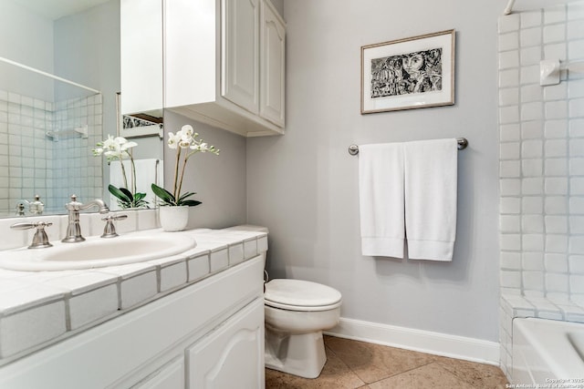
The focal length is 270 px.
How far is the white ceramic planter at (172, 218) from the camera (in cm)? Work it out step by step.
Edge pixels: (159, 218), (188, 218)
Real size ≈ 13.1 cm
Size in the image = 188 - 159 = 29 px
Distance from the camera = focal length × real size / size in the image = 270 × 13.1 / 29 = 122.0 cm
